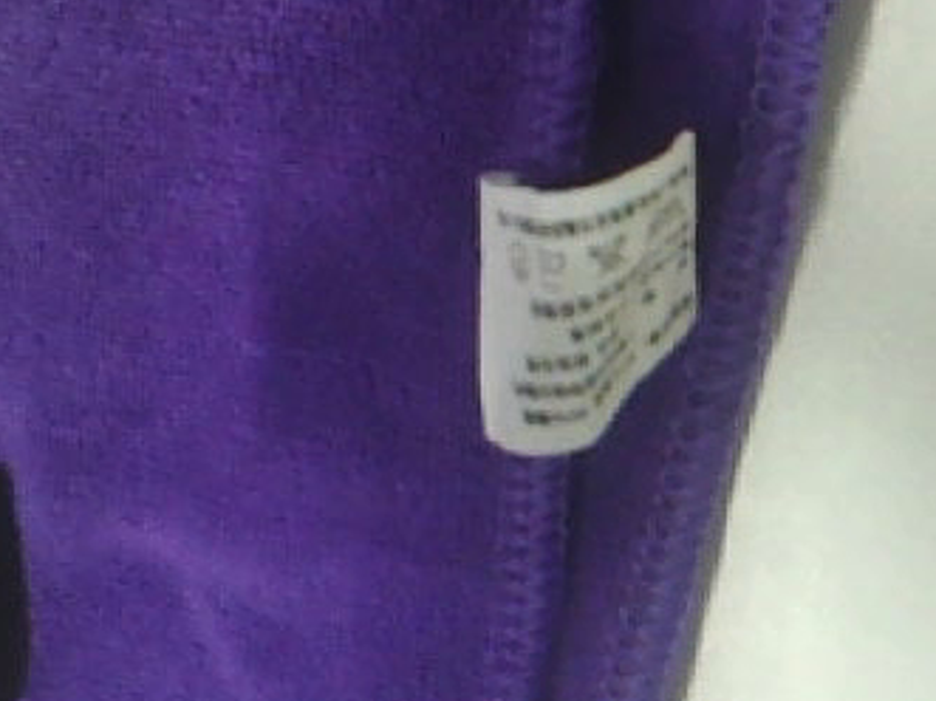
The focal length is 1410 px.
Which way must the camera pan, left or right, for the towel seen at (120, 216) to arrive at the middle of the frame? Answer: left
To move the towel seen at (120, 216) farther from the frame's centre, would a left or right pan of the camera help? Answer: right
